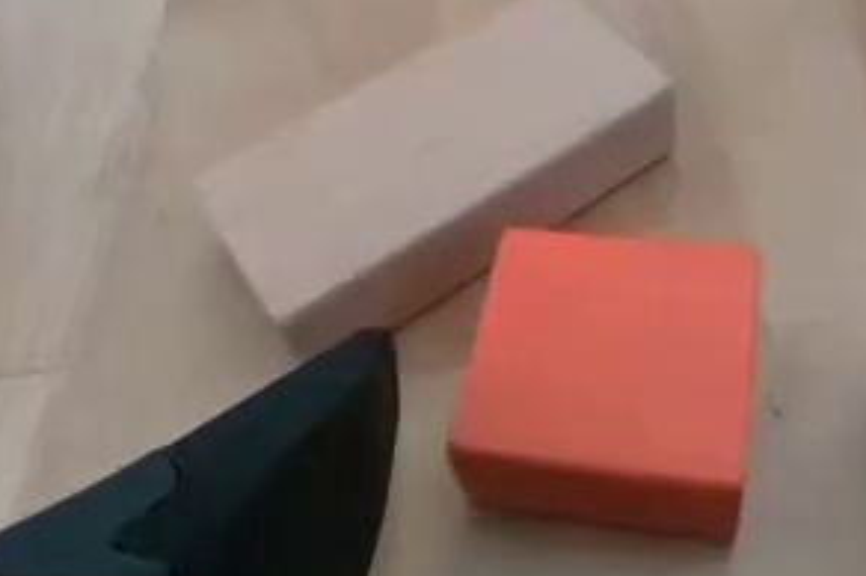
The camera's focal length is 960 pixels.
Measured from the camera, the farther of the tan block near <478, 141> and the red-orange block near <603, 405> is the tan block.
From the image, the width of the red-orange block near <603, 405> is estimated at 31 mm.
